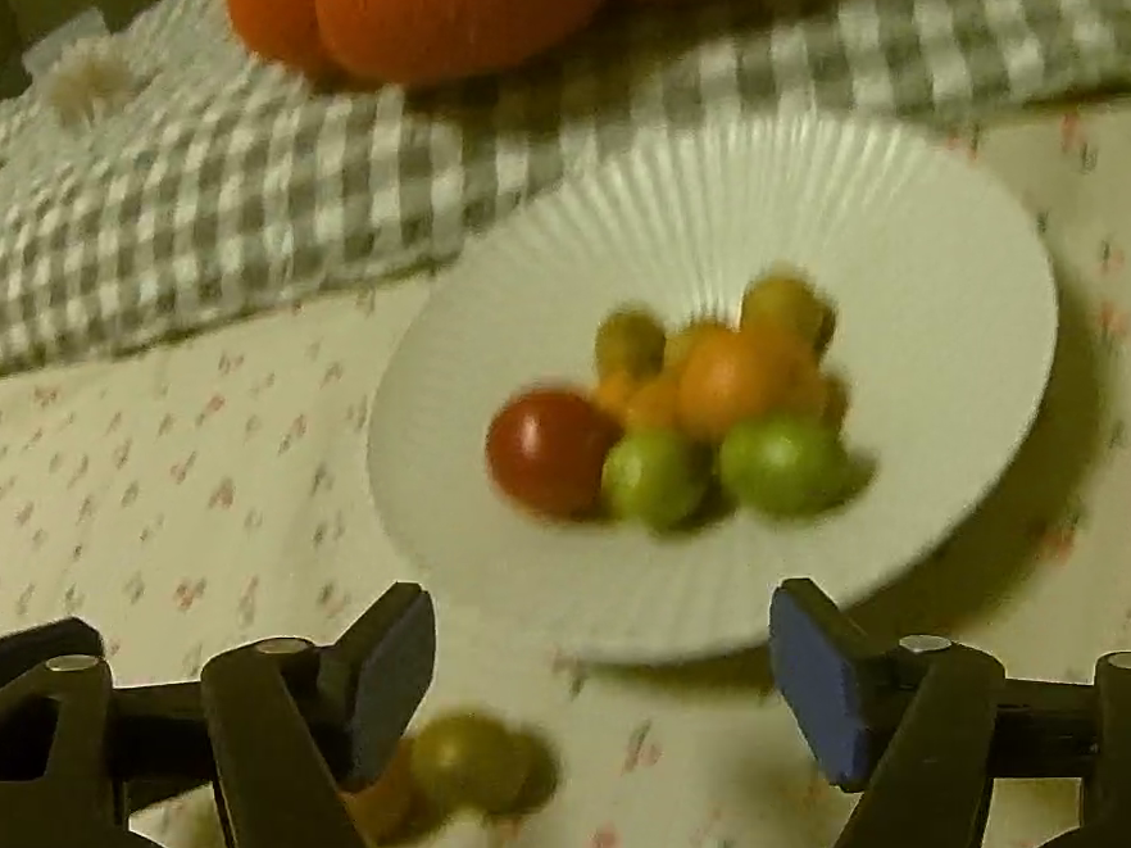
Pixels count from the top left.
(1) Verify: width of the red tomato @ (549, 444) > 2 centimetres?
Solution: yes
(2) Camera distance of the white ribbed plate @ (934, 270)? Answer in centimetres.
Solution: approx. 28 centimetres
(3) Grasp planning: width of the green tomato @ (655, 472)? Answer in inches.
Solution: approx. 1 inch
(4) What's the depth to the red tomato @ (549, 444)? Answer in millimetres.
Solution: approx. 262 millimetres
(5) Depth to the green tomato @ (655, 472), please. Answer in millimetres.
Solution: approx. 249 millimetres
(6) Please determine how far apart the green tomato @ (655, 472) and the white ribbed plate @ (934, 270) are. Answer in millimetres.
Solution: approx. 109 millimetres
